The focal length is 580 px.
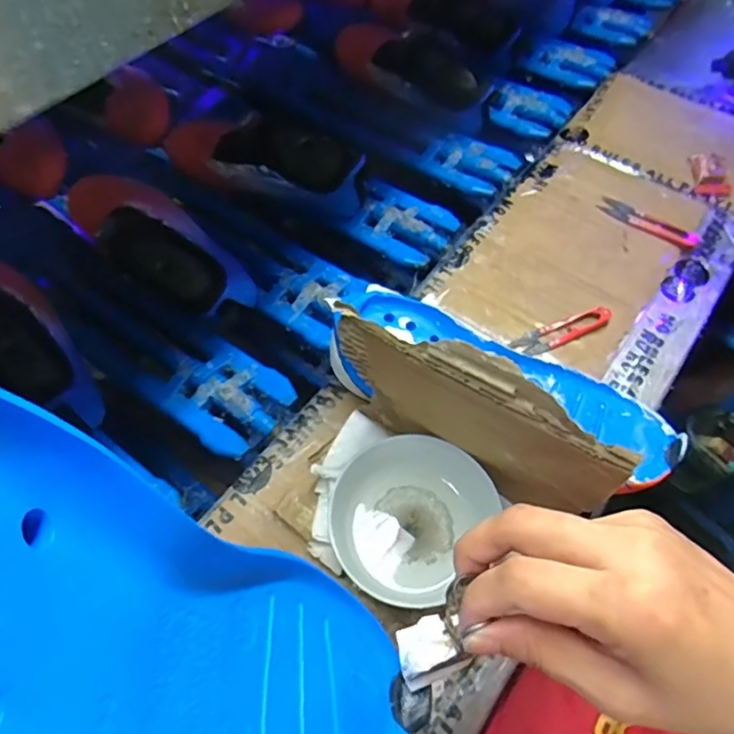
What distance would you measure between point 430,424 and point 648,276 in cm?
32.1

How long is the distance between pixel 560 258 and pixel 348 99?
15.91 inches

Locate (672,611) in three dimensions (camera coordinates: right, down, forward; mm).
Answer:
(102, 82, 192)

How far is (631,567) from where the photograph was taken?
0.663 ft

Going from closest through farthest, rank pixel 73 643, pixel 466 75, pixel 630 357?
pixel 73 643
pixel 630 357
pixel 466 75

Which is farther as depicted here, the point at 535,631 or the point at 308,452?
the point at 308,452

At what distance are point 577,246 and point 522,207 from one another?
0.244ft

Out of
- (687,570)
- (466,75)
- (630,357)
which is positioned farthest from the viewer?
(466,75)

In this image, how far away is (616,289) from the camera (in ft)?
1.826

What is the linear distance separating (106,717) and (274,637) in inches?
3.27

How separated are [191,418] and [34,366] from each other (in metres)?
0.131

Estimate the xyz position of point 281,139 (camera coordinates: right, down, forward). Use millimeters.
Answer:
(-87, -229, 583)

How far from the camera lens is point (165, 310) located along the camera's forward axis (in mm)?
546

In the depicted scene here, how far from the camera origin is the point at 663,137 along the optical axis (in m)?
0.684

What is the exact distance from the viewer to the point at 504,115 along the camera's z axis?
780 mm

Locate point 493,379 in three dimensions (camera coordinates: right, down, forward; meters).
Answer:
(0.063, 0.006, 0.288)

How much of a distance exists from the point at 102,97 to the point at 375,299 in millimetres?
496

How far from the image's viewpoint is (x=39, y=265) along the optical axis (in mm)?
583

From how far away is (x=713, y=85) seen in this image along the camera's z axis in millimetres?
752

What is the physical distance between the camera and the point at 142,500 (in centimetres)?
14.7

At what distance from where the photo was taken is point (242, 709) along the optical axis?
0.177 meters

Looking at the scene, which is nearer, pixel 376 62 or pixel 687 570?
pixel 687 570

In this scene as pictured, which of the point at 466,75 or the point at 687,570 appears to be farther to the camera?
the point at 466,75
